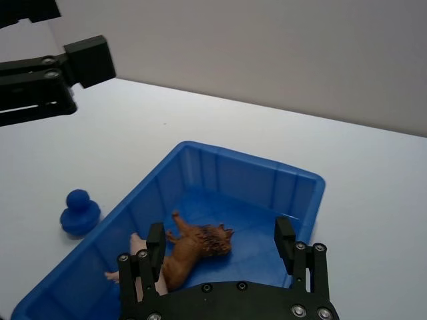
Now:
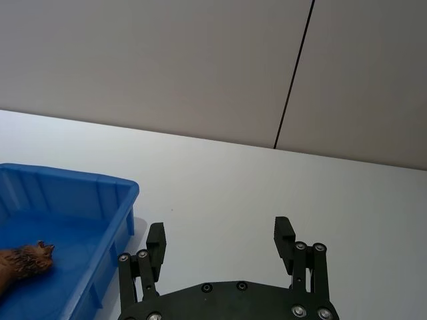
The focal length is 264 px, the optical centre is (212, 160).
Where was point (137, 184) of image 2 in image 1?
[322, 179]
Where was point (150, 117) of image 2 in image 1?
[307, 97]
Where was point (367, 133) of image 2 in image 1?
out of view
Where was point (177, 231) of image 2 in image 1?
[356, 237]
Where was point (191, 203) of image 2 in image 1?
[367, 204]
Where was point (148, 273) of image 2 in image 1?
on the gripper
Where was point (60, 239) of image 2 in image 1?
[231, 222]
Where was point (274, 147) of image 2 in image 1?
out of view
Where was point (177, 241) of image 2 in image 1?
[358, 249]
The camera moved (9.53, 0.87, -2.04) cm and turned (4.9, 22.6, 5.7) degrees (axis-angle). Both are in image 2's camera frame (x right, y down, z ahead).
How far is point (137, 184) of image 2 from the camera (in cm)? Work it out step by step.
Same point in image 1: (322, 179)
Lens distortion: small
With the camera's turn undone = (322, 179) rotated by (-4.9, -22.6, -5.7) degrees = (215, 194)
Disparity in x = 215 − 137 = 78 px
Pixels from centre = 215 − 212 = 3 px
Depth = (focal length × move right − pixels from centre × move ahead) / disparity = (264 × 9.53 − 3 × (-2.04)) / 78 = (2515.92 − (-6.12)) / 78 = 2522.04 / 78 = 32.3 cm
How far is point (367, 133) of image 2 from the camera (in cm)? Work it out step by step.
Same point in image 1: out of view, so can't triangulate
Depth ≈ 51.9 cm
